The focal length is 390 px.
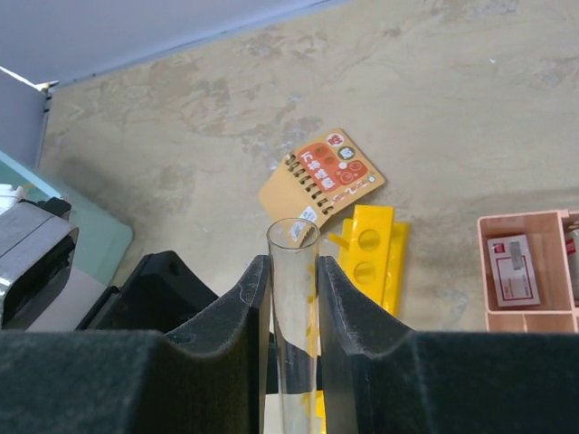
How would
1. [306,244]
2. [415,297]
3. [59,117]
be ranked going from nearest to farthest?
[306,244] < [415,297] < [59,117]

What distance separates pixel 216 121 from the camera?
24.24 inches

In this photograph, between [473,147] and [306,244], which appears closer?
[306,244]

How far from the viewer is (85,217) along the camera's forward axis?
1.748 ft

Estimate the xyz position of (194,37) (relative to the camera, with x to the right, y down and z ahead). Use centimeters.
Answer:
(-16.3, -30.7, 67.8)

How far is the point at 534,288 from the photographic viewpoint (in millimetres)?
369

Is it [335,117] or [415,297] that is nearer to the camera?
[415,297]

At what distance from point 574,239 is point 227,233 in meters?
0.40

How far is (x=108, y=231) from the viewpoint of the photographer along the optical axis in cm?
57.8

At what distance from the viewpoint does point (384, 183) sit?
0.48 m

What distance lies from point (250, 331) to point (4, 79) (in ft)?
3.19

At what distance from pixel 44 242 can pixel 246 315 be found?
0.10m

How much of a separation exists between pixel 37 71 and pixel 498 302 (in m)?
0.92

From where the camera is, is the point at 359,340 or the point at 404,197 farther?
the point at 404,197

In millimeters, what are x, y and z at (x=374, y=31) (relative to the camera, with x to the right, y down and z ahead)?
(117, -253, 534)

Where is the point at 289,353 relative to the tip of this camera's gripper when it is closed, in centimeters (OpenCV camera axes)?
(-0.2, 3.9, 1.2)

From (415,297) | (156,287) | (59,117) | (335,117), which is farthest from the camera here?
(59,117)

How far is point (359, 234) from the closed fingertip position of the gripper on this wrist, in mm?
243

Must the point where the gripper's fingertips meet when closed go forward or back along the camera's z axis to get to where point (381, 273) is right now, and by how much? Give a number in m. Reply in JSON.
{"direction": "forward", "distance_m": 0.215}

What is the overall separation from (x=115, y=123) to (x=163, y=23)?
0.20 m

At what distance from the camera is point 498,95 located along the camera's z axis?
44.5cm

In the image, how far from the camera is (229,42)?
0.65m

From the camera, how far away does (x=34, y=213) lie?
15.2cm

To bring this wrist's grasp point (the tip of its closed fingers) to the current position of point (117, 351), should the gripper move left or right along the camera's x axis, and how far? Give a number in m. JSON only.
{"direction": "left", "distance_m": 0.017}

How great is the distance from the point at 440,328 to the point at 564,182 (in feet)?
0.66

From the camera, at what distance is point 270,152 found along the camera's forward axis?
0.56 metres

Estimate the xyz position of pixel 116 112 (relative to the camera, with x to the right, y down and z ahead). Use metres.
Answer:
(-0.316, -0.190, 0.725)
